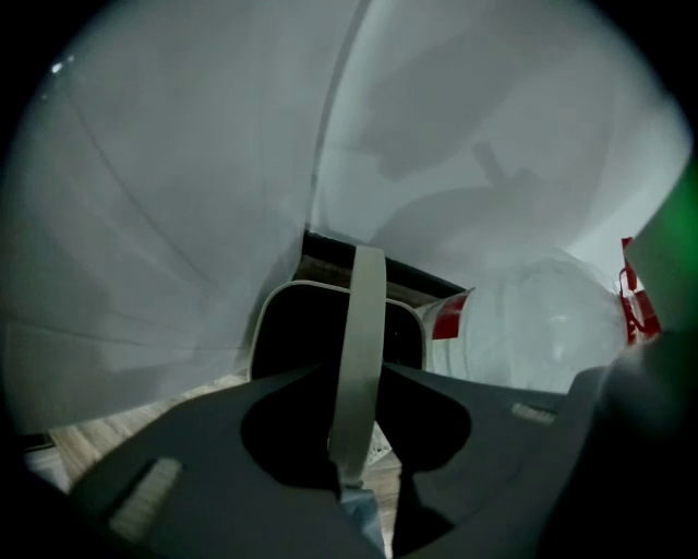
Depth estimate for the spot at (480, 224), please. about 24.2 centimeters
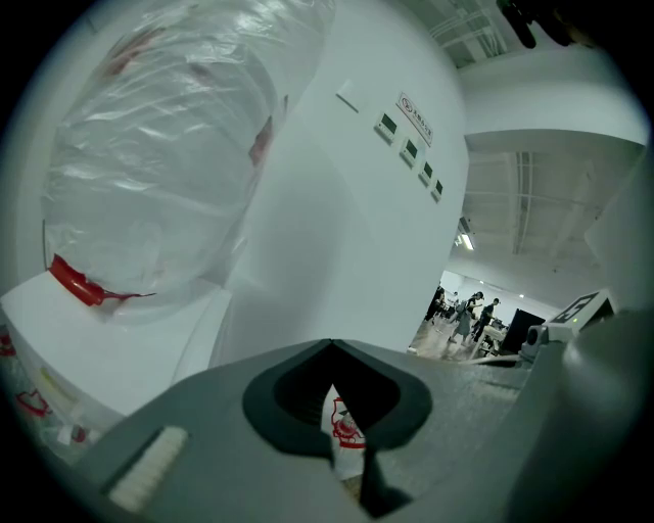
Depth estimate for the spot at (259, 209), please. about 29.7 centimeters
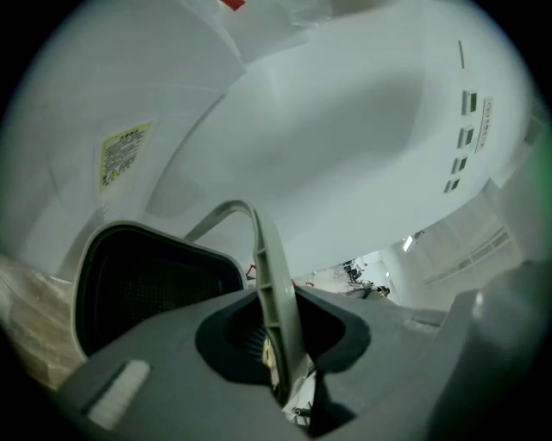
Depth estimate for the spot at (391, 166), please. about 27.1 centimeters
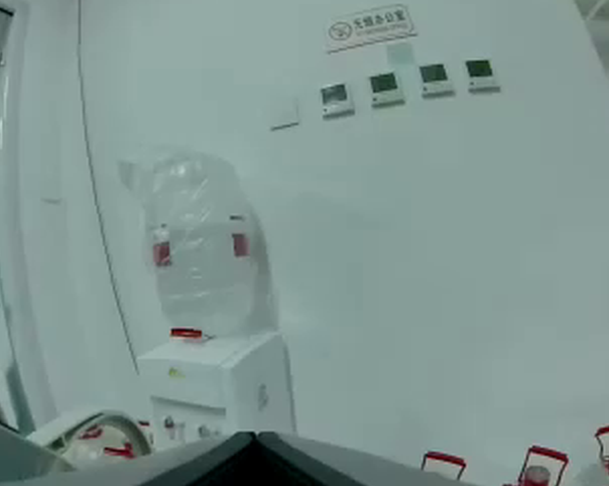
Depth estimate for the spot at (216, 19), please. about 85.9 centimeters
